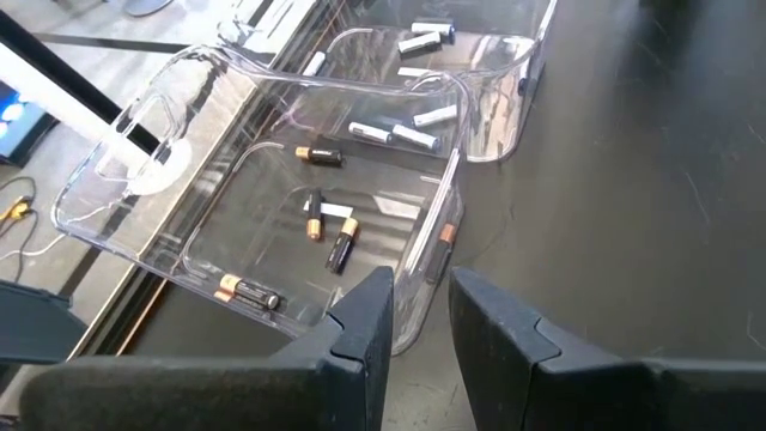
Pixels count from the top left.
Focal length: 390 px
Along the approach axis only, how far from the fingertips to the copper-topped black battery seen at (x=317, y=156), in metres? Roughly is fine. 0.25
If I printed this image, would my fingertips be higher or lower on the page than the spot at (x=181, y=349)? higher
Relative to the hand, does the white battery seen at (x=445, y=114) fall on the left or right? right
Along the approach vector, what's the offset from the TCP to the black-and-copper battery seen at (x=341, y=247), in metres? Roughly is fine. 0.18
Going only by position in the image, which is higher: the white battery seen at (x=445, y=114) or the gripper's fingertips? the white battery seen at (x=445, y=114)
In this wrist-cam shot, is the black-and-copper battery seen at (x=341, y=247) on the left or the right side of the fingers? left
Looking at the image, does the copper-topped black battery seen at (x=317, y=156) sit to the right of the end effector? no
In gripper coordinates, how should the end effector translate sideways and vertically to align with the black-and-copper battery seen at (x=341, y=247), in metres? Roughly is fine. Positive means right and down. (-0.05, 0.07)
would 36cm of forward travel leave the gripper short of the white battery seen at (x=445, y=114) no
